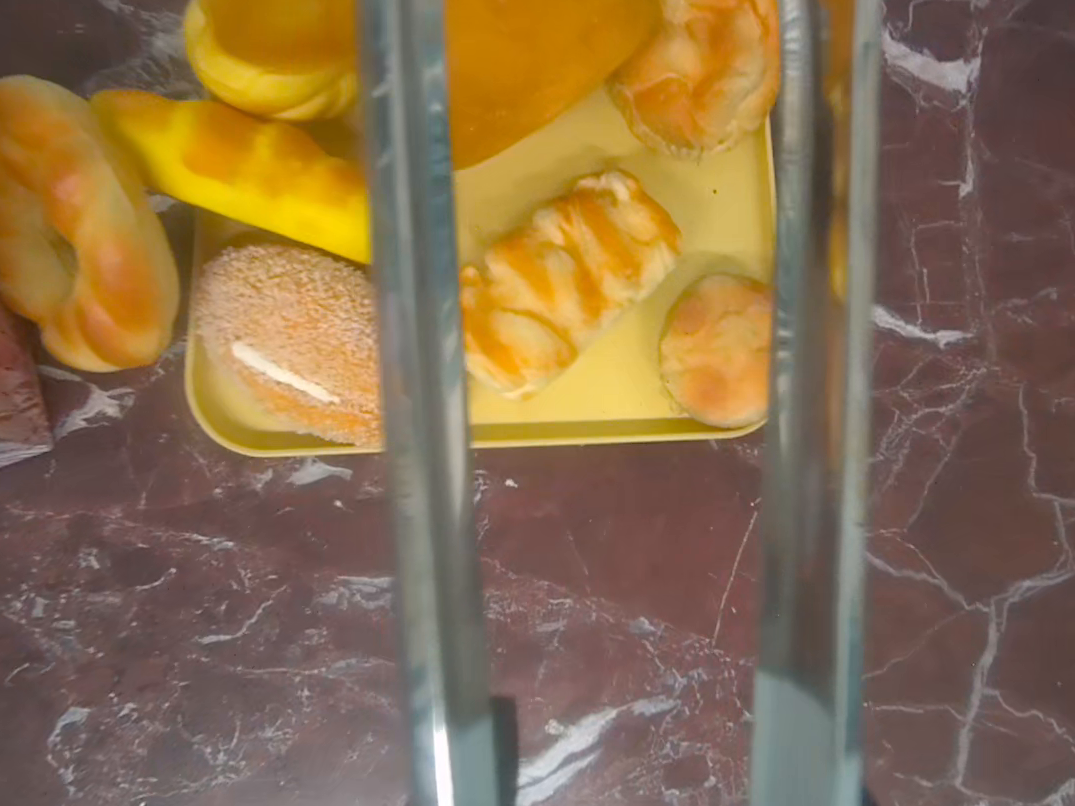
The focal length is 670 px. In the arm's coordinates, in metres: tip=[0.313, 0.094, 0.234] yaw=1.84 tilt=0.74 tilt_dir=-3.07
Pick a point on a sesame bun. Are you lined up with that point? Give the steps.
Sesame bun: at (281, 301)
Where the gripper would land if lowered straight down: (552, 596)
Offset right in the image ≈ -0.110 m
Offset up in the image ≈ 0.105 m
Image right, in the arm's axes = (cos(yaw), sin(yaw)) = (cos(1.84), sin(1.84)) = (-0.266, 0.964)
Image up, in the arm's axes = (-sin(yaw), cos(yaw)) = (-0.964, -0.266)
Move = offset right · image right + offset up · image up = -0.110 · (-0.266, 0.964) + 0.105 · (-0.964, -0.266) = (-0.072, -0.134) m
Target = tip + move = (0.313, 0.094) + (-0.072, -0.134) = (0.241, -0.040) m
Distance to move = √((-0.072)² + (-0.134)²) = 0.152 m
Lined up (within 0.02 m)? 0.152 ≥ 0.02, so no
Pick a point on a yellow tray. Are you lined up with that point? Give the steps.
Yellow tray: at (607, 401)
Where the gripper would land if lowered straight down: (552, 596)
Offset right in the image ≈ 0.023 m
Offset up in the image ≈ 0.084 m
Image right, in the arm's axes = (cos(yaw), sin(yaw)) = (cos(1.84), sin(1.84)) = (-0.266, 0.964)
Image up, in the arm's axes = (-sin(yaw), cos(yaw)) = (-0.964, -0.266)
Move = offset right · image right + offset up · image up = 0.023 · (-0.266, 0.964) + 0.084 · (-0.964, -0.266) = (-0.087, 0.000) m
Target = tip + move = (0.313, 0.094) + (-0.087, 0.000) = (0.226, 0.094) m
Distance to move = √((-0.087)² + 0.000²) = 0.087 m
Lined up (within 0.02 m)? 0.087 ≥ 0.02, so no
